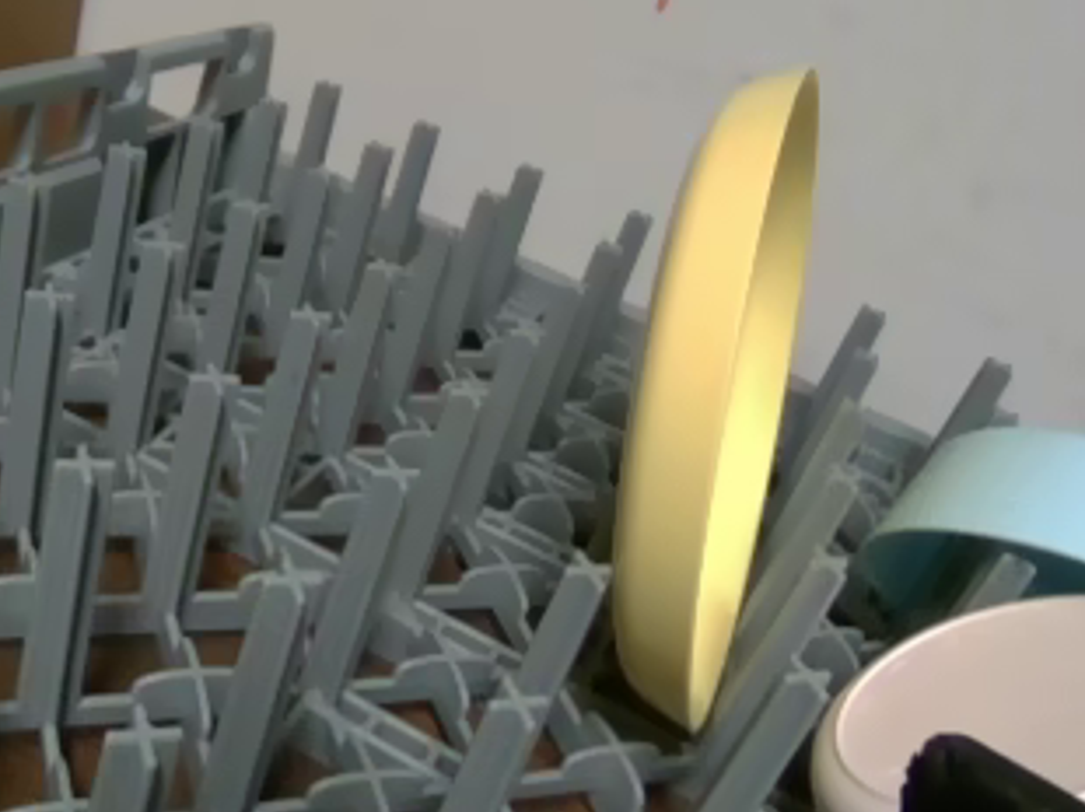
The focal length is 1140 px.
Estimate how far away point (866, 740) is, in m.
0.275
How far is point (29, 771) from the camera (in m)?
0.281
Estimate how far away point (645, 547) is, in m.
0.257
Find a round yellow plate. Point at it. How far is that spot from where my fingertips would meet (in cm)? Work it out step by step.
Where the fingertips would meet: at (369, 805), depth ≈ 9.5 cm
Round yellow plate: at (733, 271), depth ≈ 24.4 cm
Forward = object depth − fingertip depth = 24.4 − 9.5 = 14.9 cm
Right of the fingertips ≈ 7.7 cm
Down from the fingertips ≈ -6.2 cm
Straight-line distance = √(forward² + right² + down²) = √(14.9² + 7.7² + (-6.2)²) = 17.9 cm
